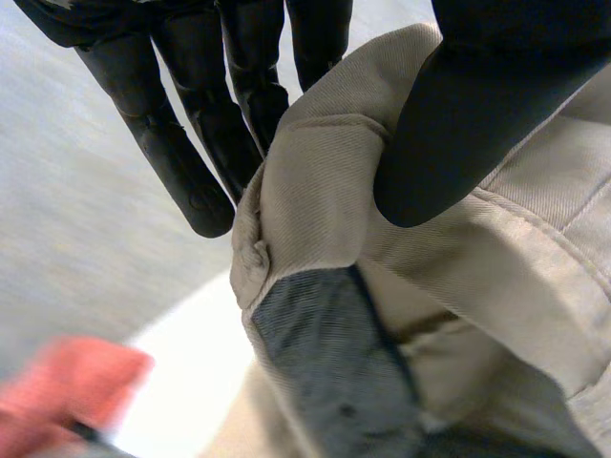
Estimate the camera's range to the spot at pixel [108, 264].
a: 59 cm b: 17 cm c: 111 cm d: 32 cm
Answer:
a
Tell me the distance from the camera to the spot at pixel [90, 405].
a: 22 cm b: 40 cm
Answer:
b
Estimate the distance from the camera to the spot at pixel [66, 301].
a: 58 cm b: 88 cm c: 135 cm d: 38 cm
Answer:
a
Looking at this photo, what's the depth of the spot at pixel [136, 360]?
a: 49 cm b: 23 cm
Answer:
a
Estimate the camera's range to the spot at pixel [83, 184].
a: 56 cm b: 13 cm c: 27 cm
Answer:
a
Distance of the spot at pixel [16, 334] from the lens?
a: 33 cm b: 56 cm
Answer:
b
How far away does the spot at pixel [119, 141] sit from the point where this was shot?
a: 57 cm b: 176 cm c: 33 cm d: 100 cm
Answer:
a
